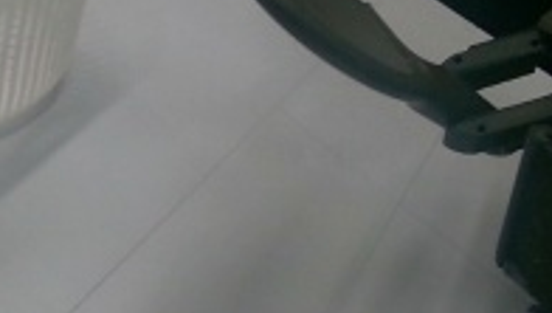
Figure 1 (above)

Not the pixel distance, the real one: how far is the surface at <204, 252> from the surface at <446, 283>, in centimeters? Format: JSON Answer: {"value_cm": 14.1}
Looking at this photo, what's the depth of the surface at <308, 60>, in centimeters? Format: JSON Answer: {"value_cm": 42.3}
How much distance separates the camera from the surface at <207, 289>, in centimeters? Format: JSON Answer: {"value_cm": 27.4}
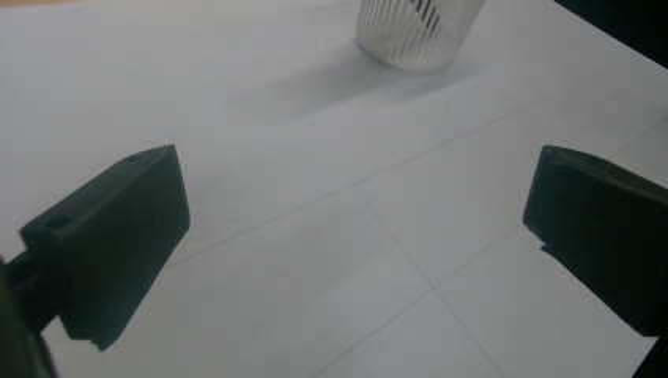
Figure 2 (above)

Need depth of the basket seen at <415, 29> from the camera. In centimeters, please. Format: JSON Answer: {"value_cm": 31.9}
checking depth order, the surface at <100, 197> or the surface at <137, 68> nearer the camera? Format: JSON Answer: {"value": "surface at <100, 197>"}
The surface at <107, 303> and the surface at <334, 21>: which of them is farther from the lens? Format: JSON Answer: {"value": "surface at <334, 21>"}
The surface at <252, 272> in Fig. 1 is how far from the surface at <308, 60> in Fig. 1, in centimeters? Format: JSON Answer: {"value_cm": 18.0}
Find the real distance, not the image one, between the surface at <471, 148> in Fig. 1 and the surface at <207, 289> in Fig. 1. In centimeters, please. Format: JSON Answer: {"value_cm": 12.4}
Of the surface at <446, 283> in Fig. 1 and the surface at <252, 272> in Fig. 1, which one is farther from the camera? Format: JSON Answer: {"value": "surface at <446, 283> in Fig. 1"}
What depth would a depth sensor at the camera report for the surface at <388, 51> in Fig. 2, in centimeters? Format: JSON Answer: {"value_cm": 34.6}
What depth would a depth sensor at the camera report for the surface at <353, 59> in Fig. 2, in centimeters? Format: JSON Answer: {"value_cm": 35.9}
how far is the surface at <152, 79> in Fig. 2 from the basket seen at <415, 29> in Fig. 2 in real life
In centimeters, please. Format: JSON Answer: {"value_cm": 23.9}
